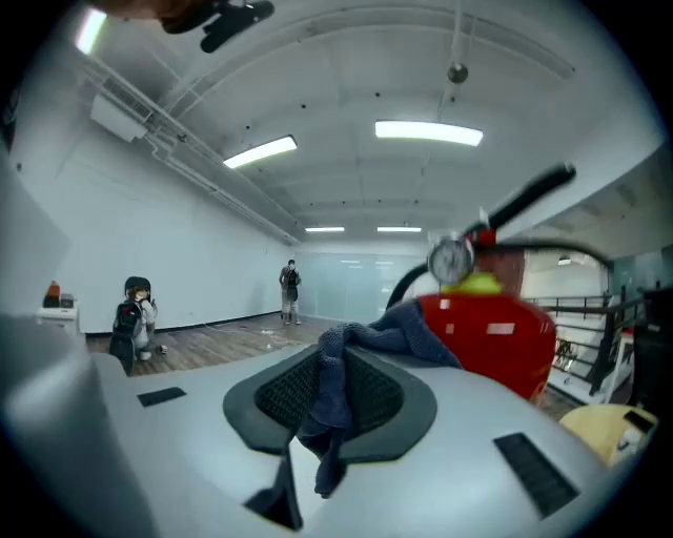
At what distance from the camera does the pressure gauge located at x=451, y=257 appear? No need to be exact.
9 centimeters.

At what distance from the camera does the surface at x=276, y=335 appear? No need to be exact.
306 centimeters.

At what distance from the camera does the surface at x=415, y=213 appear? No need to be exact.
437 centimeters.

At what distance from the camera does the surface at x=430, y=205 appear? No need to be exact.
390 centimeters.

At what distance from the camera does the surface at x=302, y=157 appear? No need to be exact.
280 centimeters.

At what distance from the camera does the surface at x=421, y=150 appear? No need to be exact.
231 centimeters.

